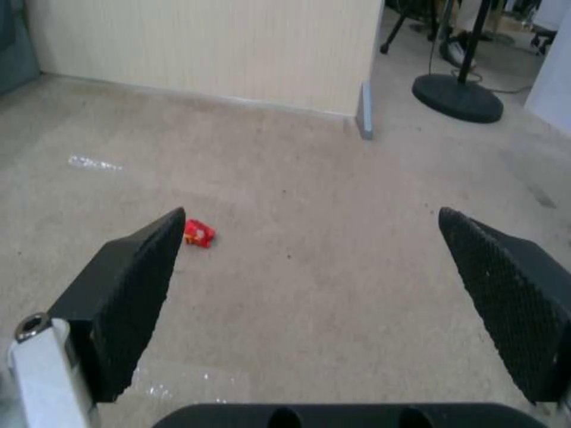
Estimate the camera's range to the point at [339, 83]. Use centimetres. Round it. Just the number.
107
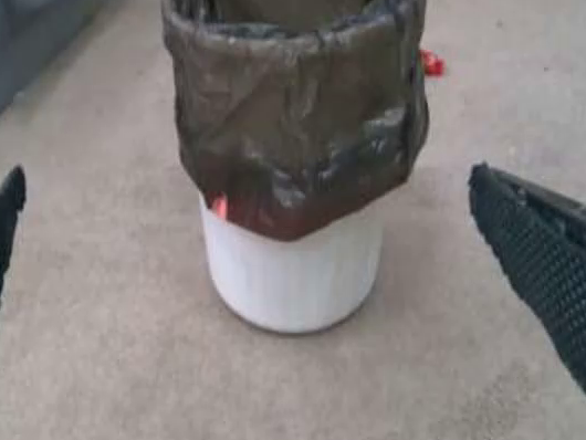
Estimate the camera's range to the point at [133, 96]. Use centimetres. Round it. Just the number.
105
